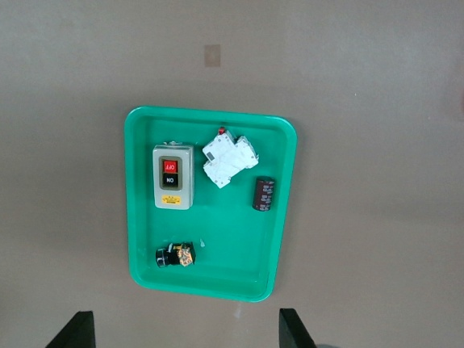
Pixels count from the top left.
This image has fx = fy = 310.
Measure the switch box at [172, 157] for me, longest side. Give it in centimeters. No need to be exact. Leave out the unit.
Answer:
10
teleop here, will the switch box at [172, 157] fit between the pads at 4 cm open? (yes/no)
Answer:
No
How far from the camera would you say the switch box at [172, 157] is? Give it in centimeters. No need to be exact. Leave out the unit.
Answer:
47
